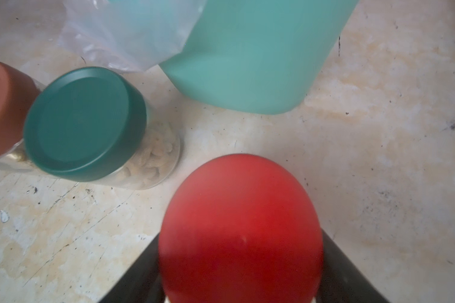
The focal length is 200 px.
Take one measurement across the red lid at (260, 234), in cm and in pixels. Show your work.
Physical size ~ 6.3 cm
Edge pixels: (160, 234), (321, 234)
Size in the image = 321 - 160 = 161 px
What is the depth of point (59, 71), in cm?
30.4
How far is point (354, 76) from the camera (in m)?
0.266
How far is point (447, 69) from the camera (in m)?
0.261
